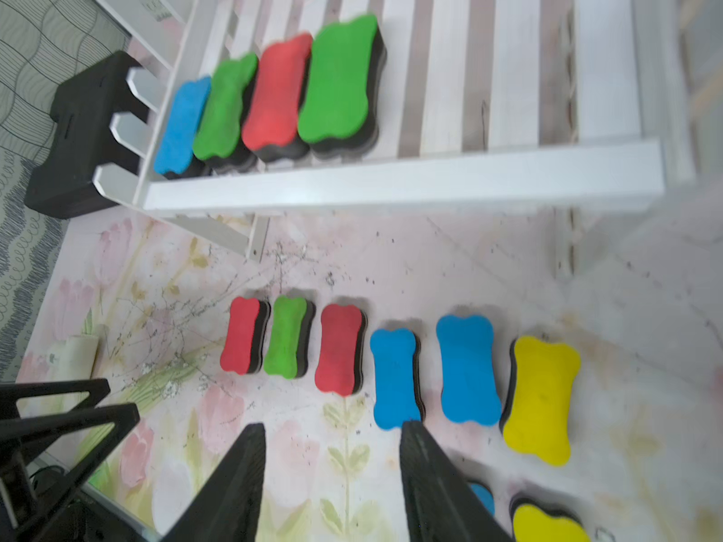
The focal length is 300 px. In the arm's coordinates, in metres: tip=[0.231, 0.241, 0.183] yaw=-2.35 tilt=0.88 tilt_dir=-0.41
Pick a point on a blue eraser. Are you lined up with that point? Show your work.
Blue eraser: at (395, 377)
Going straight down, the gripper lands at: (413, 404)
Error right in the image ≈ -0.011 m
Error up in the image ≈ 0.017 m
Image right, in the arm's axes = (cos(yaw), sin(yaw)) = (cos(-2.35), sin(-2.35)) = (-0.703, -0.711)
Image up, in the arm's axes = (-sin(yaw), cos(yaw)) = (0.711, -0.703)
Move = error right * image right + error up * image up = -0.011 * (-0.703, -0.711) + 0.017 * (0.711, -0.703) = (0.020, -0.004) m
Goal = tip + move = (0.231, 0.241) + (0.020, -0.004) = (0.251, 0.237) m
Length of the move = sqrt(0.020^2 + (-0.004)^2) = 0.02040 m
Lined up (within 0.02 m)? 0.02040 >= 0.02, so no
